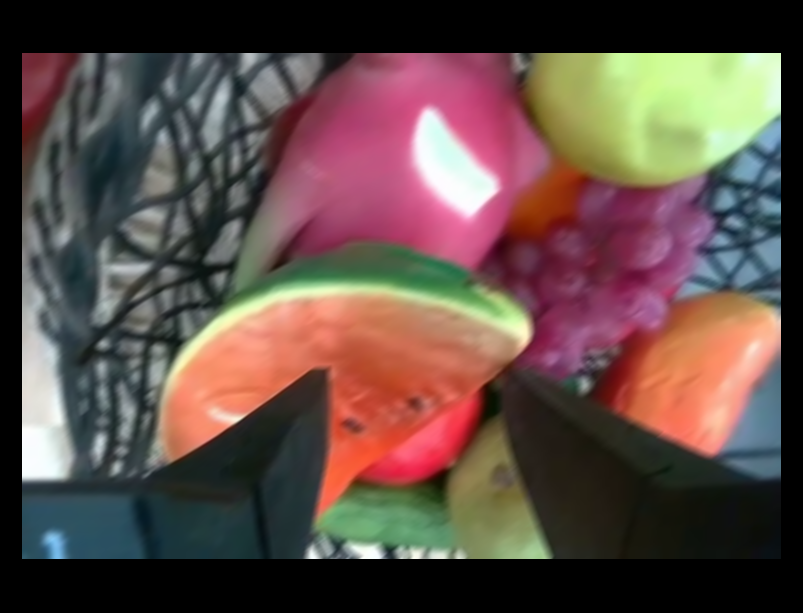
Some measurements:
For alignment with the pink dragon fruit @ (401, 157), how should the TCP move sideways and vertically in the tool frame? 0.1 inches left, then 2.0 inches up
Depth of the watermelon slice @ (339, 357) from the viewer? 4.6 inches
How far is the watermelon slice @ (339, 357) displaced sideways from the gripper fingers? 0.7 inches left
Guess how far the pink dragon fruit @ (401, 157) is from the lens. 5.3 inches
